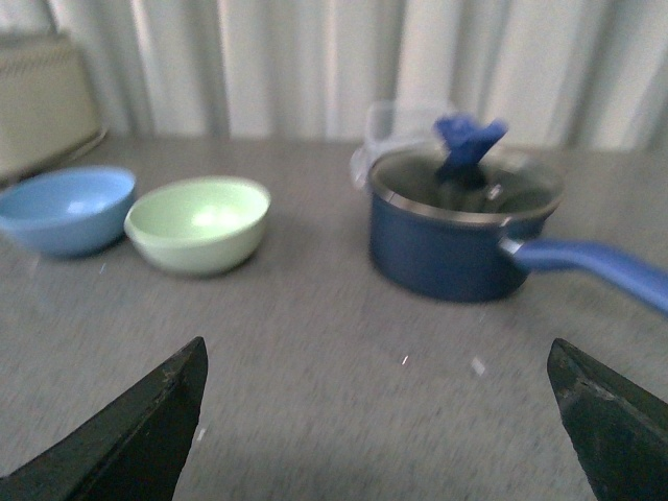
How much do the fingers need to go left or right to get in line with the green bowl at pixel column 200, row 224 in millimetres?
Answer:
157mm to the left
Sideways move to line up with the blue bowl at pixel column 75, row 218, please. I need it in millimetres.
Answer:
253mm to the left
